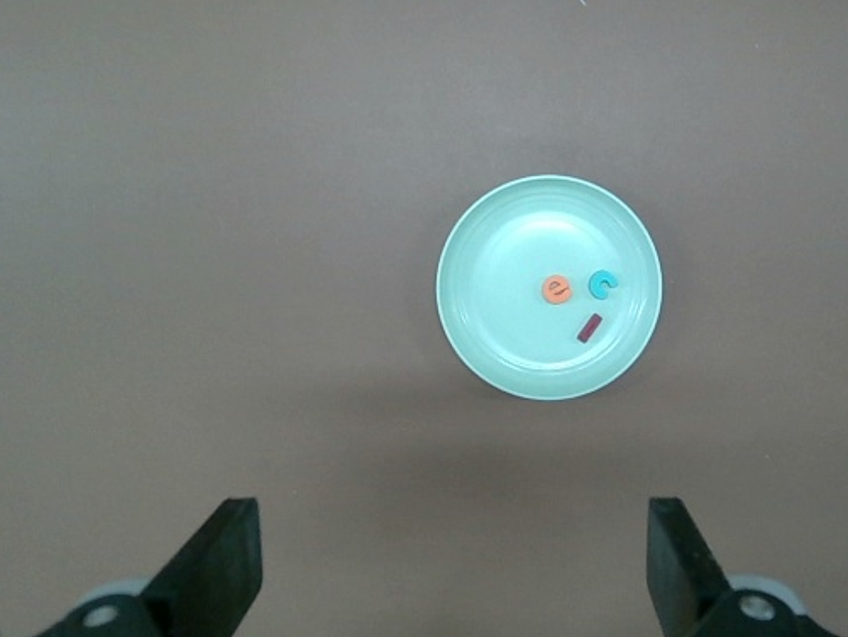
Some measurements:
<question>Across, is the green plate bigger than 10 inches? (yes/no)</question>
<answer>no</answer>
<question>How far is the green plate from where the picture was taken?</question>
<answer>23.4 inches</answer>
